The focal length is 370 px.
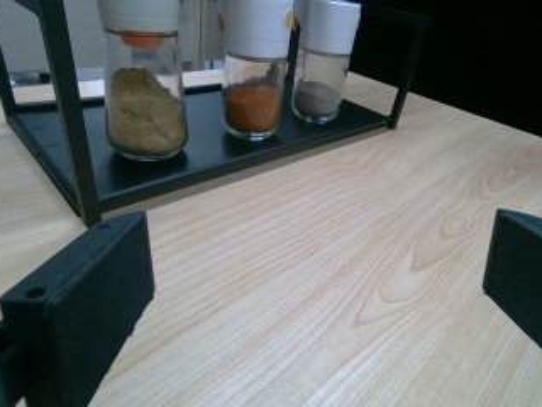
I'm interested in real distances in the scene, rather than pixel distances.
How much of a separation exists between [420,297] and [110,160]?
0.947ft

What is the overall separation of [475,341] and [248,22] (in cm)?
32.2

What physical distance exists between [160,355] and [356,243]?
0.171m

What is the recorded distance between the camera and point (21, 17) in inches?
54.25

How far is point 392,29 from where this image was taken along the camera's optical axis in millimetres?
1004

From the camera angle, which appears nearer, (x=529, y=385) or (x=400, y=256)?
(x=529, y=385)

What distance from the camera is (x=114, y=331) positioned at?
77 mm

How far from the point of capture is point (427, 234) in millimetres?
320

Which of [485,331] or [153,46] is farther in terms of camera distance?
[153,46]

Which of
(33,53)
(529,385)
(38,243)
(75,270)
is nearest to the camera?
(75,270)

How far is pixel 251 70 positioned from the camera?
0.373 m

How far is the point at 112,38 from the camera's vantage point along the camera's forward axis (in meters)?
0.289

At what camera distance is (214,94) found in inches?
21.04

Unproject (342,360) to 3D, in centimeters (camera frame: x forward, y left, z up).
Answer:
(20.6, -4.1, -8.9)

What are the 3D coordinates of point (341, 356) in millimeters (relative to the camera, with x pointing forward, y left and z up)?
(208, -40, -87)

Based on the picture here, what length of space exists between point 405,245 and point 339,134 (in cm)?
19.9

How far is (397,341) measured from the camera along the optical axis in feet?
0.727

